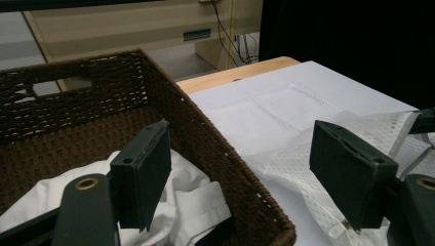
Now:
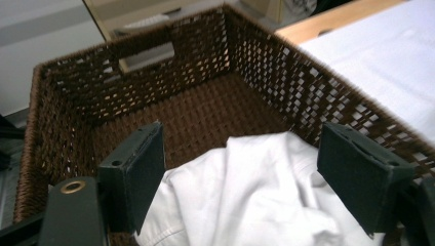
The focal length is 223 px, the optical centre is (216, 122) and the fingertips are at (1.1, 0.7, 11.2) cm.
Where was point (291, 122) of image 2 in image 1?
[183, 144]
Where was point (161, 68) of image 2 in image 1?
[78, 95]
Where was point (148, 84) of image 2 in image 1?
[64, 109]
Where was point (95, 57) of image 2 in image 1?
[8, 79]
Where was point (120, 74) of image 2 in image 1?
[34, 96]
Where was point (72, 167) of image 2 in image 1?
out of view
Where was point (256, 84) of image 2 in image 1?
[163, 114]
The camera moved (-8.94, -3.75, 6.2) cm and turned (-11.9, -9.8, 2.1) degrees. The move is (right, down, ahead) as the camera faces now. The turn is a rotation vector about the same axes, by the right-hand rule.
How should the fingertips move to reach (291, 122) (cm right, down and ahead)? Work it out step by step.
Match in image 1: (183, 144)
Lens distortion: small
With the camera's turn undone = (183, 144) rotated by (11.9, 9.8, -2.1) degrees = (221, 98)
Disparity in x = 221 − 291 = -70 px
Pixels from centre = 221 − 216 = 5 px
Depth = (focal length × move right − pixels from centre × move ahead) / disparity = (223 × (-8.94) − 5 × 6.2) / (-70) = (-1993.62 − 31) / (-70) = -2024.62 / (-70) = 28.9 cm
Right of the camera = (x − centre x) × depth / focal length = (291 − 216) × 28.9 / 223 = 9.7 cm
Down from the camera = (y − centre y) × depth / focal length = (122 − 122) × 28.9 / 223 = 0.0 cm
Offset = (right, down, depth) − fingertips = (9.7, 0.0, 28.9) − (1.1, 0.7, 11.2) = (8.6, -0.7, 17.7) cm
Would closing now pinch that exact spot? no
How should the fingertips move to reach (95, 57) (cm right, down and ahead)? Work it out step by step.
Match in image 1: (8, 79)
Lens distortion: small
With the camera's turn undone = (8, 79) rotated by (11.9, 9.8, -2.1) degrees = (59, 44)
Disparity in x = 59 − 95 = -36 px
Pixels from centre = 59 − 216 = -157 px
Depth = (focal length × move right − pixels from centre × move ahead) / disparity = (223 × (-8.94) − (-157) × 6.2) / (-36) = (-1993.62 − (-973.4)) / (-36) = -1020.22 / (-36) = 28.3 cm
Right of the camera ≈ -15.5 cm
Down from the camera ≈ -8.3 cm
Offset = (right, down, depth) − fingertips = (-15.5, -8.3, 28.3) − (1.1, 0.7, 11.2) = (-16.6, -9.0, 17.1) cm
Would closing now pinch that exact spot? no
